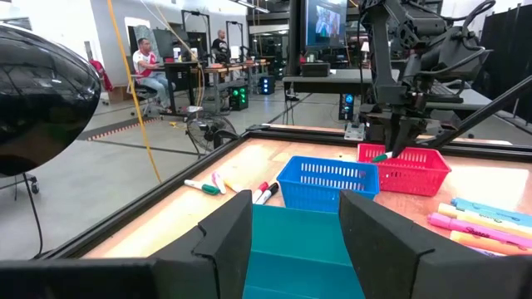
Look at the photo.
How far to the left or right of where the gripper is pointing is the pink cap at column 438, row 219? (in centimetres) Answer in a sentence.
The left/right displacement of the pink cap at column 438, row 219 relative to the tool tip is 23.8 centimetres to the right.
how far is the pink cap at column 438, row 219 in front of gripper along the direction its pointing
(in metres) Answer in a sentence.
The axial distance from the jaws to the pink cap at column 438, row 219 is 0.238 metres.
